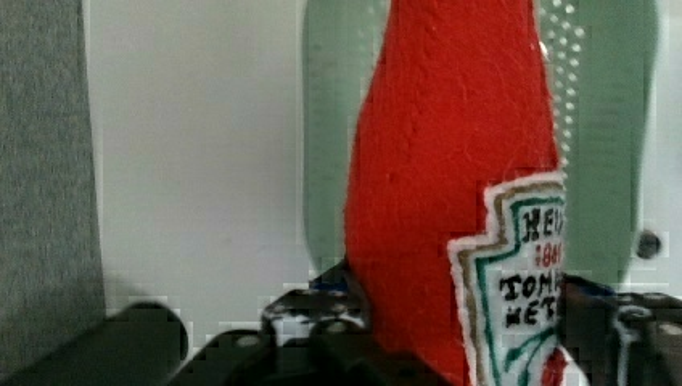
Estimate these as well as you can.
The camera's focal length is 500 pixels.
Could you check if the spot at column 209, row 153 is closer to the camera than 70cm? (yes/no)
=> Yes.
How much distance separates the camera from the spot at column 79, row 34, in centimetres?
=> Maybe 29.6cm.
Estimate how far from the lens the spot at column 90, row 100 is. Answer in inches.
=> That's 11.8in.
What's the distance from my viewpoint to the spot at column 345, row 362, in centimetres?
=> Maybe 9.3cm.
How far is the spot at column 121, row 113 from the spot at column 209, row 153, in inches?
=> 2.3in or so.
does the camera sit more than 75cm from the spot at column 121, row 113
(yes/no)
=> No.
